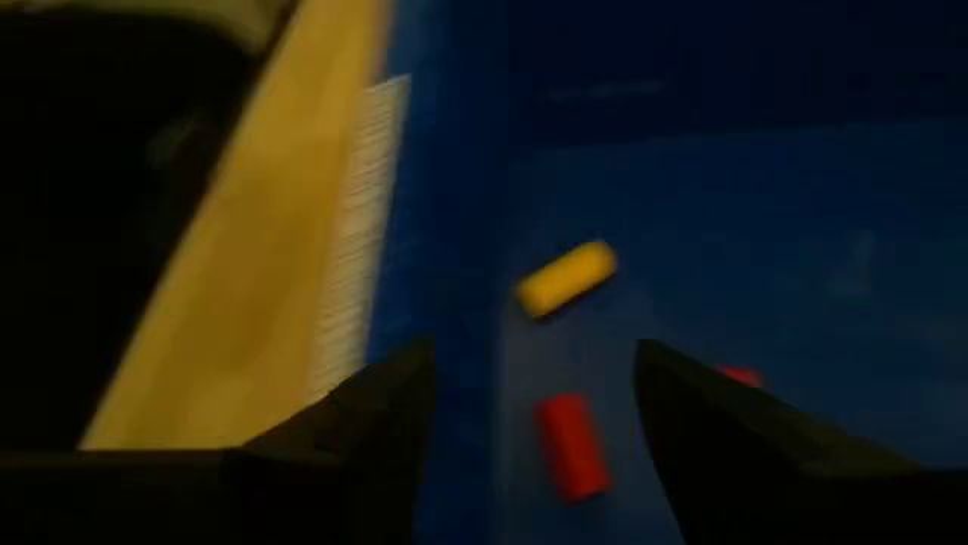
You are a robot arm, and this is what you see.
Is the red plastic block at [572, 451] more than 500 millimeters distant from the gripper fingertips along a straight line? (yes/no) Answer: No
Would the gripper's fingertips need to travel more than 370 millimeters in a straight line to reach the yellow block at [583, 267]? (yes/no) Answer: No
